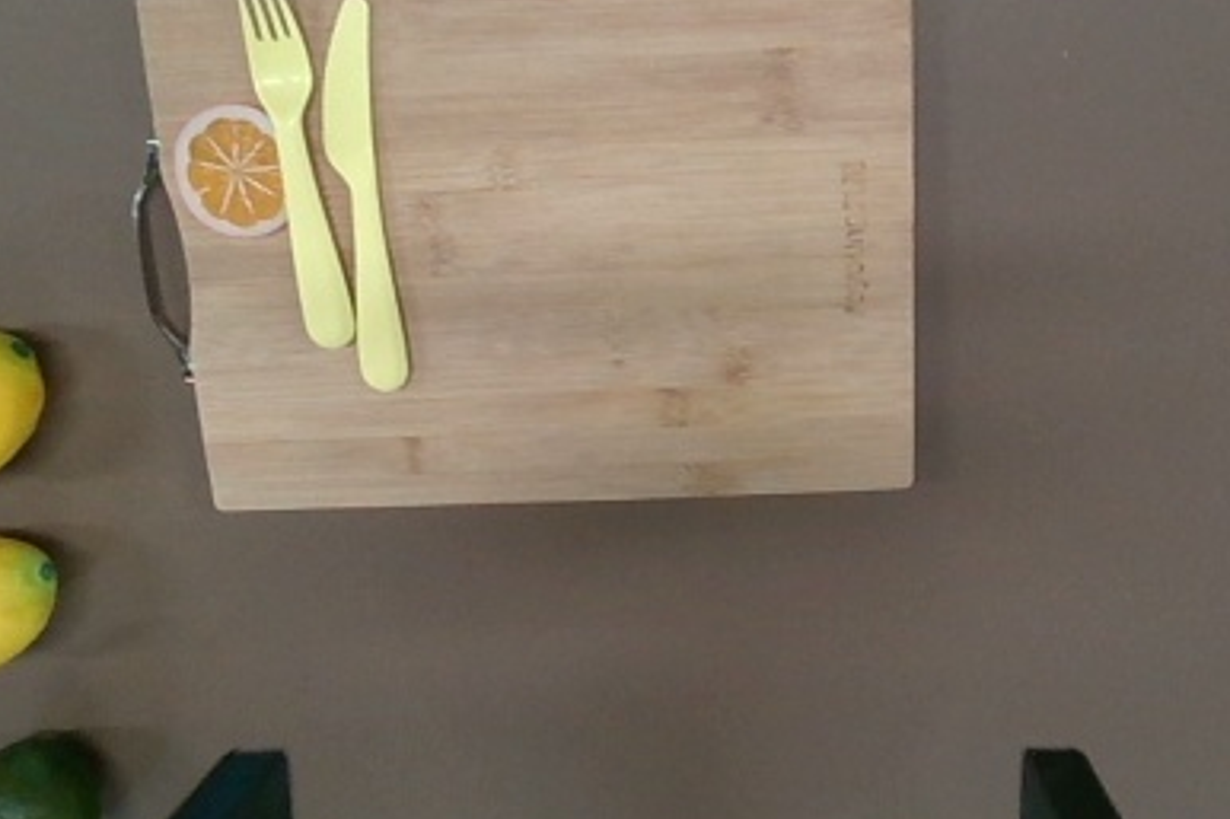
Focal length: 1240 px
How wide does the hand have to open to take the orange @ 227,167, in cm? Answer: roughly 4.5 centimetres
